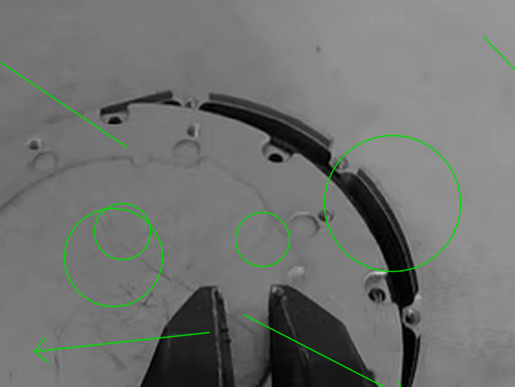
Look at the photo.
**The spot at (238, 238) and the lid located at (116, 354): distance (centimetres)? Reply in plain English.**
A string stretched from the spot at (238, 238) to the lid located at (116, 354) would measure 2.7 cm.

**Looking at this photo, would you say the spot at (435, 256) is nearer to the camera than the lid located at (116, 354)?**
no

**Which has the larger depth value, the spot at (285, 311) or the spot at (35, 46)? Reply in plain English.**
Of the spot at (285, 311) and the spot at (35, 46), the more distant from the viewpoint is the spot at (35, 46).

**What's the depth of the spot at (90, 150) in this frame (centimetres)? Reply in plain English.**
The spot at (90, 150) sits 12.5 cm from the camera.

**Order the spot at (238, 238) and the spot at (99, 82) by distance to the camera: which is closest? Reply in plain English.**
For the spot at (238, 238) versus the spot at (99, 82), closer to the camera is the spot at (238, 238).

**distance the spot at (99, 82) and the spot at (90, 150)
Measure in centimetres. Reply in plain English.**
The spot at (90, 150) lies at a distance from the spot at (99, 82) of about 5.6 cm.

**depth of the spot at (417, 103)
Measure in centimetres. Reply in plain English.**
As far as I can tell, the spot at (417, 103) is 17.5 cm from the camera.

